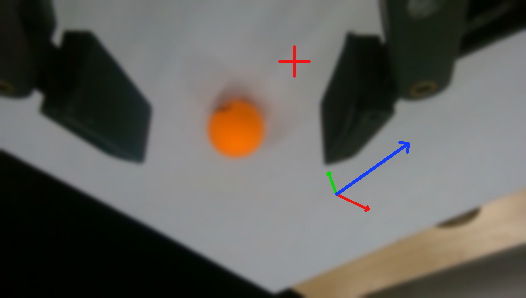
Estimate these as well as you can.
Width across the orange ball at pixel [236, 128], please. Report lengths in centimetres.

3.9 centimeters

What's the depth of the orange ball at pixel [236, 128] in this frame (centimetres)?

17.8 centimeters

